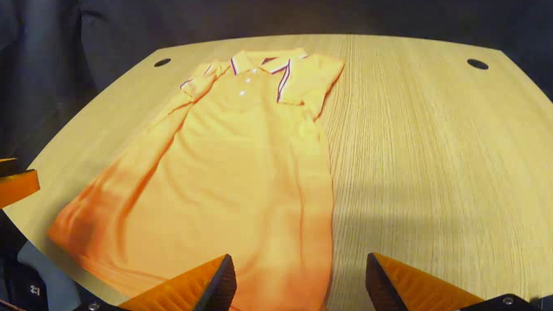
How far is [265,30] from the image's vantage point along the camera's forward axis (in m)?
0.665

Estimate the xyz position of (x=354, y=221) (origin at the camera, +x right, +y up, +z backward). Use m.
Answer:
(0.073, -0.072, -0.235)

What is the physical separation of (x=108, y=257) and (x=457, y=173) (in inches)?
15.86

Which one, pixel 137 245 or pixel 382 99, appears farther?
pixel 382 99

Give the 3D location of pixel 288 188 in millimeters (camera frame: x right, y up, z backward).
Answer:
(12, -39, -271)

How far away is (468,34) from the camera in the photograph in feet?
1.602

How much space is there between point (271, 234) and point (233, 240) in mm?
37

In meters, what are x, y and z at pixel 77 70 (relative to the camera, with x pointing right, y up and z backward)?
(-0.725, 0.336, -0.706)

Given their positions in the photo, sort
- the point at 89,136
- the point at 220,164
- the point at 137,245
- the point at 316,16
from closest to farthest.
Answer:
the point at 137,245 → the point at 220,164 → the point at 89,136 → the point at 316,16

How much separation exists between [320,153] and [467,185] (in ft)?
0.579

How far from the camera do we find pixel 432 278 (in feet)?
0.328

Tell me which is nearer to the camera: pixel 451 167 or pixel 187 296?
pixel 187 296

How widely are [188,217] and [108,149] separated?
0.245 meters

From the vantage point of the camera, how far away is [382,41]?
560 millimetres

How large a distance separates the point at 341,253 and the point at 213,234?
4.83 inches

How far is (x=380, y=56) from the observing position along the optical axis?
1.617 feet

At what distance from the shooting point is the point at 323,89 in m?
0.404

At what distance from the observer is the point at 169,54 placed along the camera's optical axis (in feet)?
2.338

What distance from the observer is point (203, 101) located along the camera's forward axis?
0.430m

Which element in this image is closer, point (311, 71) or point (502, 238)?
point (502, 238)

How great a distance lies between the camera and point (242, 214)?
0.838 ft

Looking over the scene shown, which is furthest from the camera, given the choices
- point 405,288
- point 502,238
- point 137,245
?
point 137,245

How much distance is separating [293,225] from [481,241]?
0.188m
